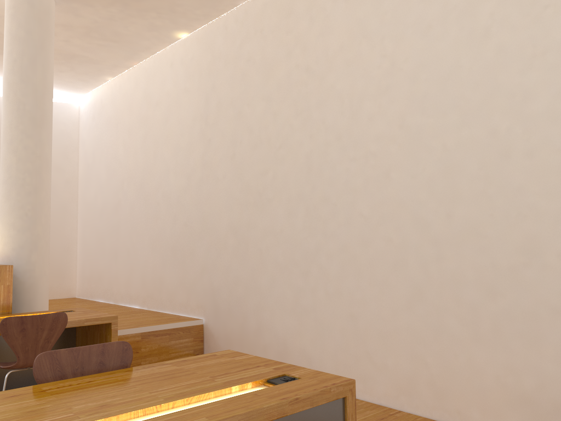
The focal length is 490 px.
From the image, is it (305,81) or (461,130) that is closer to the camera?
(461,130)

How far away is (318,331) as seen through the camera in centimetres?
378

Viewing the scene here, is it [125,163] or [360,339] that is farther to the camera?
[125,163]

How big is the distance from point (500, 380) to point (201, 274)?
3.10 meters

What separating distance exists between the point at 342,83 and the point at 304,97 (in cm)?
41

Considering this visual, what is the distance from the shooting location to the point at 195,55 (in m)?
5.31

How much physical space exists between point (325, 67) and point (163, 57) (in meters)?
2.78

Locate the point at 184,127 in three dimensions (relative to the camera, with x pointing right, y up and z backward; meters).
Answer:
(-1.07, 0.92, -5.43)

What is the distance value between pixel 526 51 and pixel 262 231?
2.48 meters

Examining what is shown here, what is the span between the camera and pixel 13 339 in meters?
2.92

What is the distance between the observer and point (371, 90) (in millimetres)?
3496

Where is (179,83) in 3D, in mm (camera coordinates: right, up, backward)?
(-1148, 1448, -5548)

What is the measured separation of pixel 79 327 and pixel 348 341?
222cm

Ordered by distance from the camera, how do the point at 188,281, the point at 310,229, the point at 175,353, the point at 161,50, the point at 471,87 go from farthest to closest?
the point at 161,50 > the point at 188,281 > the point at 175,353 > the point at 310,229 > the point at 471,87

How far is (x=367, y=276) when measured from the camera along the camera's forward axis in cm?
346

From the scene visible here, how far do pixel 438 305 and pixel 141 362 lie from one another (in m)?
2.82

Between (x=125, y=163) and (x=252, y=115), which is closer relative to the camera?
(x=252, y=115)

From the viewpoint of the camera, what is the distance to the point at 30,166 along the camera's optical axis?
4395mm

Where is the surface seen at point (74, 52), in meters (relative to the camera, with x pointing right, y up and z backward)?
(-2.55, 1.96, -6.03)

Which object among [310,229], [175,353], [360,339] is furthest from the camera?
[175,353]

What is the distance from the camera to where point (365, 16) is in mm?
3566

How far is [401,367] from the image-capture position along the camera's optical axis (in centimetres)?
321

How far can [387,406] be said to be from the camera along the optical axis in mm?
3283
